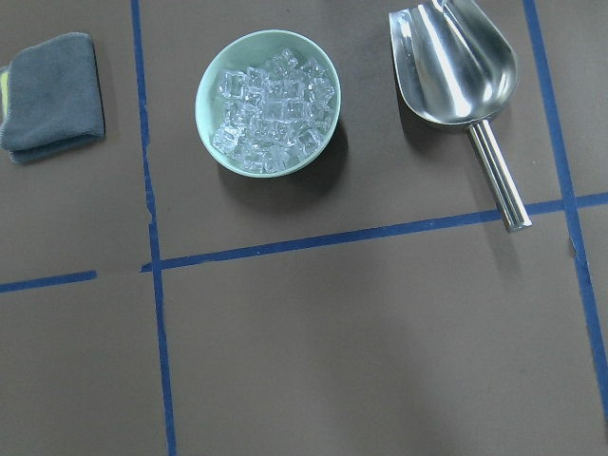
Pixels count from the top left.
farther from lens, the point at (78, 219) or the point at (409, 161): point at (78, 219)
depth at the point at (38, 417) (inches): 18.8
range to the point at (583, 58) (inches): 15.4
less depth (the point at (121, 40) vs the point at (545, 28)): point at (545, 28)
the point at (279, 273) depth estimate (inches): 17.1
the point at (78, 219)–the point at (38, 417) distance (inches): 8.6
